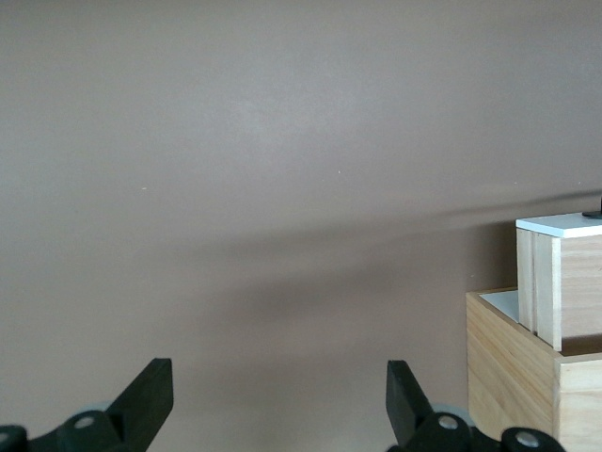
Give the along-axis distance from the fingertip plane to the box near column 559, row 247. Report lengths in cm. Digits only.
20.9
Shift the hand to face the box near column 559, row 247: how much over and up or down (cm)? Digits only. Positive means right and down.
[27.1, -2.7]
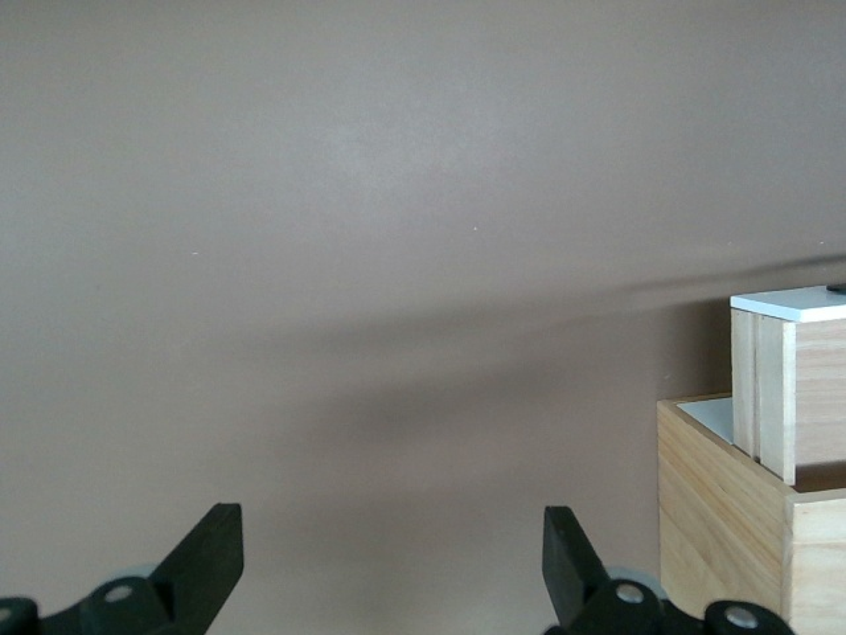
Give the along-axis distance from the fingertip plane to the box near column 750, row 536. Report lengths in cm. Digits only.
22.7
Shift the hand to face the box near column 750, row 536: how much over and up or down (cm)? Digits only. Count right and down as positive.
[26.5, 12.6]
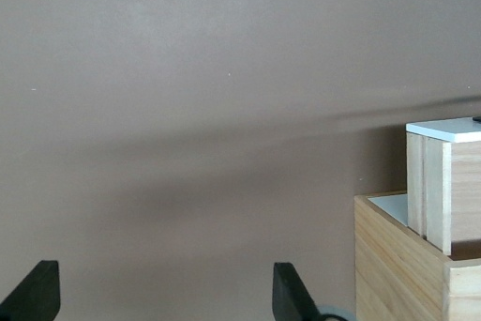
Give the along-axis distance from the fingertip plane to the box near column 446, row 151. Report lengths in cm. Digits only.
21.0
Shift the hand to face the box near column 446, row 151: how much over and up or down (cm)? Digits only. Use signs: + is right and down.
[27.4, -2.5]
